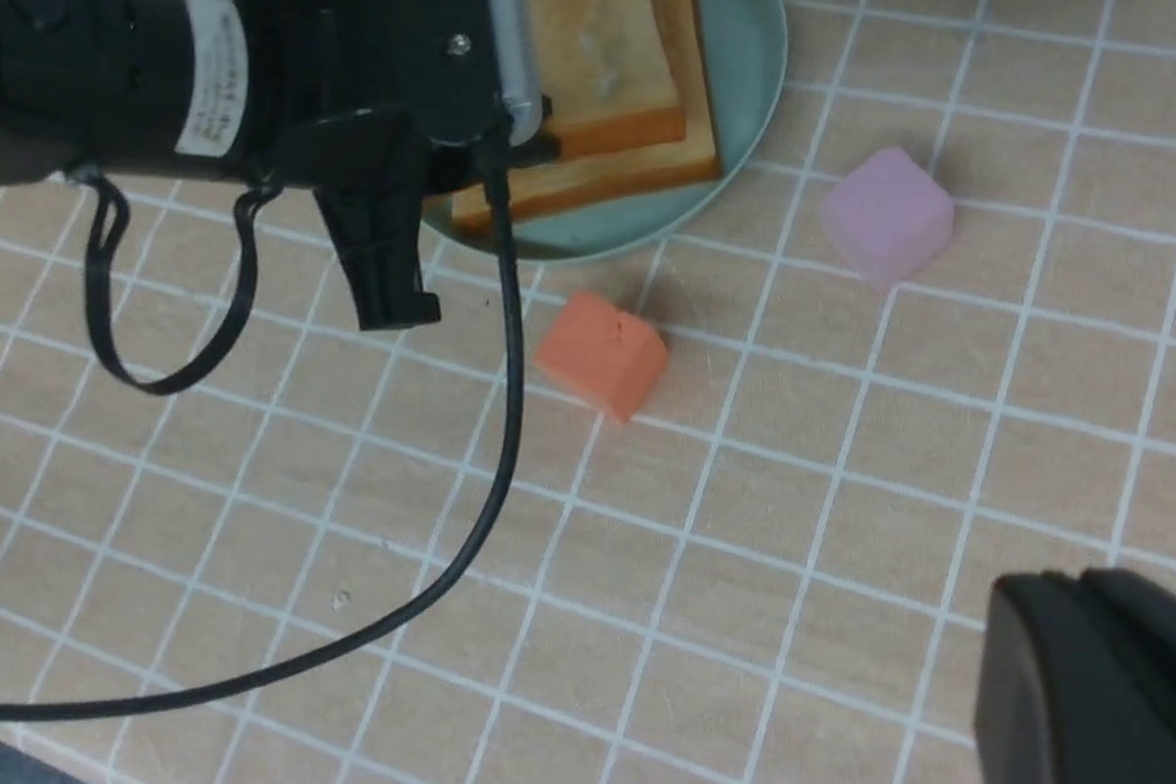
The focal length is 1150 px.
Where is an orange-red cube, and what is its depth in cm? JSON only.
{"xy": [602, 351], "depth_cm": 43.4}
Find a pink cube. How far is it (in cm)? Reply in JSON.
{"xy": [890, 207], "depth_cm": 42.4}
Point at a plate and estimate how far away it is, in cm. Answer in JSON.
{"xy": [608, 226], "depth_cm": 48.7}
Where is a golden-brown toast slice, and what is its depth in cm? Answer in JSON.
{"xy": [551, 188], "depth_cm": 48.0}
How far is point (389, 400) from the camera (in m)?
0.489
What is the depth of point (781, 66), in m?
0.470
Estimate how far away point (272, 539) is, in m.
0.481
